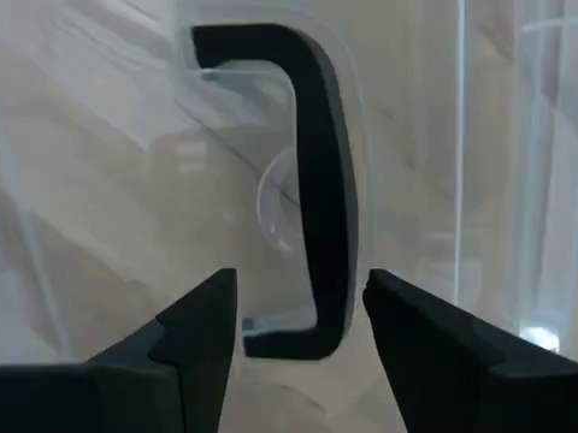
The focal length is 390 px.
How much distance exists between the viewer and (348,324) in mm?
136

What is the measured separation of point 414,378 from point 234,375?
0.09 meters

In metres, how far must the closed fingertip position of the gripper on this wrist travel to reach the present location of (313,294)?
0.02

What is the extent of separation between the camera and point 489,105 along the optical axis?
118 mm

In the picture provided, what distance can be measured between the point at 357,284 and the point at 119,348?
90 millimetres

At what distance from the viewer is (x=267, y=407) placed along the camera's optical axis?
0.497 ft

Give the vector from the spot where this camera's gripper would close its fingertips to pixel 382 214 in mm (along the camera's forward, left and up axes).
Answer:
(19, -26, 20)

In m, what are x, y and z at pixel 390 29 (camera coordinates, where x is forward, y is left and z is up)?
(0.113, -0.029, 0.053)

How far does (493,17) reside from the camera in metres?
0.11

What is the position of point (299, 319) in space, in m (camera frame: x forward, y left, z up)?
(0.140, -0.003, -0.037)

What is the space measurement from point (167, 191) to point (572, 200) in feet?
0.42

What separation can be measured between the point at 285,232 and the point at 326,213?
17mm

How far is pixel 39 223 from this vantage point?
0.13 m

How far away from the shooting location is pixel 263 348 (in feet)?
0.46

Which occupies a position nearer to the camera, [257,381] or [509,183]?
[509,183]

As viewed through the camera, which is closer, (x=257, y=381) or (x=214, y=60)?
(x=214, y=60)

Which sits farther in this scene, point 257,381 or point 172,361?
point 257,381

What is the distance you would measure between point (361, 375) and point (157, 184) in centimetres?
10.1

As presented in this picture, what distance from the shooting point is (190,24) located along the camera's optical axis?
0.373 ft

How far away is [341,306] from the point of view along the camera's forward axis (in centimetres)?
12.9

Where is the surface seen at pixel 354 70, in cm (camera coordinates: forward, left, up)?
(11.6, -1.9, 4.3)

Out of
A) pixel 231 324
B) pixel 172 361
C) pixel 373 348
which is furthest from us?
pixel 373 348

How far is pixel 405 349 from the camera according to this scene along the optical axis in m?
0.09

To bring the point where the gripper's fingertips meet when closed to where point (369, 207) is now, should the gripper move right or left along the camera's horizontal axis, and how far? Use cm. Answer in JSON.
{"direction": "right", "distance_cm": 2.1}

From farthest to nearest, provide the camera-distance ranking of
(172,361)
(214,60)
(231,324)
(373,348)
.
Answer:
(373,348)
(214,60)
(231,324)
(172,361)

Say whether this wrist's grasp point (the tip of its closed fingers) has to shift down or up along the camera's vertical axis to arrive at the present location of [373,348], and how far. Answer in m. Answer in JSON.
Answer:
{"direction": "down", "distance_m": 0.029}

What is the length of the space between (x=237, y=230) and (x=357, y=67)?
6.3 centimetres
